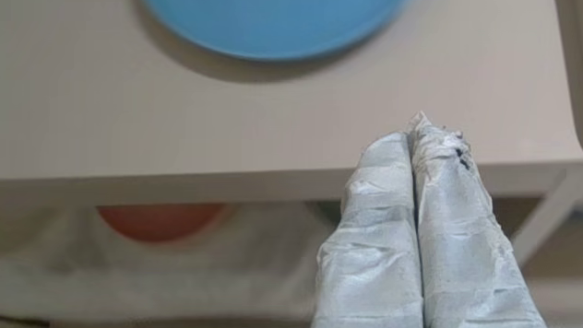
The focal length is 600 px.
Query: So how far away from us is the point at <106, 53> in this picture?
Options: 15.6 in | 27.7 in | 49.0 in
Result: 15.6 in
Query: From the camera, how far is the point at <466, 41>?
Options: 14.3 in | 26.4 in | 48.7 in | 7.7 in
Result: 14.3 in
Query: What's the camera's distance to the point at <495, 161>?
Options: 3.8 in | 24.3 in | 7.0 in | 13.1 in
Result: 13.1 in
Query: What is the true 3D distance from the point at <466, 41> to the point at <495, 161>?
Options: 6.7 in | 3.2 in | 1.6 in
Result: 3.2 in
